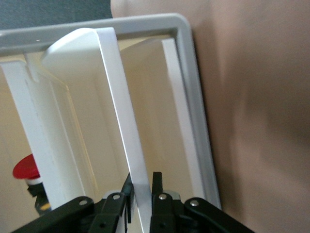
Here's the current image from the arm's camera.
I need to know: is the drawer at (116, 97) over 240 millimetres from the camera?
no
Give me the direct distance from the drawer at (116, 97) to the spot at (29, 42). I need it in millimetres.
Looks like 80 millimetres.
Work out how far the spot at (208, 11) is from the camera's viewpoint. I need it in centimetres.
Estimated at 15.6 centimetres.
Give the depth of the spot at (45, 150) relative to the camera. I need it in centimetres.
Estimated at 15.0 centimetres.
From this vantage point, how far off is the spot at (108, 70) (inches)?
4.7 inches from the camera.
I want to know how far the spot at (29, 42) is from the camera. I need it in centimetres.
13.6 centimetres from the camera.
